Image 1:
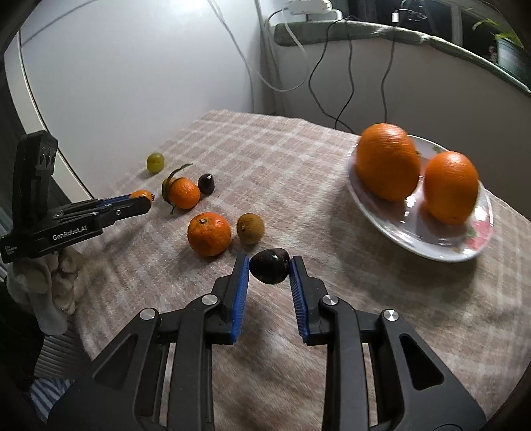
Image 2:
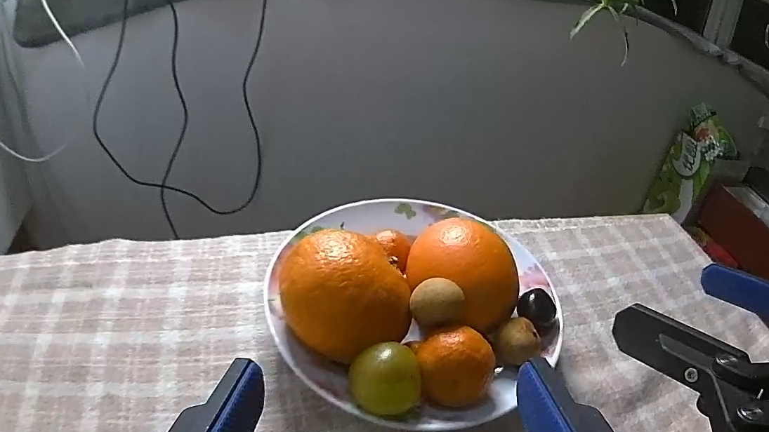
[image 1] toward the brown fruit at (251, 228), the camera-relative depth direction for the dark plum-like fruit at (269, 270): farther
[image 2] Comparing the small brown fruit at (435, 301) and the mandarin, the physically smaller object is the small brown fruit.
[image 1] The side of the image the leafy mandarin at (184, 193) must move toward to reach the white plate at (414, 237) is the right.
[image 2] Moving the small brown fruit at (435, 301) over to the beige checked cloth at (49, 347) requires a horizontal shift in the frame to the left.
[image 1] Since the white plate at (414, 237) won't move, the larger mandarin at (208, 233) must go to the right in the image to meet it.
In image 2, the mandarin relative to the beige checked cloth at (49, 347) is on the right.
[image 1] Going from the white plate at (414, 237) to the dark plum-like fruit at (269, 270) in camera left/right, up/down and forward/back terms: 12 cm to the left, 1 cm down and 2 cm back.
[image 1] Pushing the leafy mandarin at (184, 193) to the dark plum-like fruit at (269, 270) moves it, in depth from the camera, closer
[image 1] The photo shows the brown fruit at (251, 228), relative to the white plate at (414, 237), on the left.
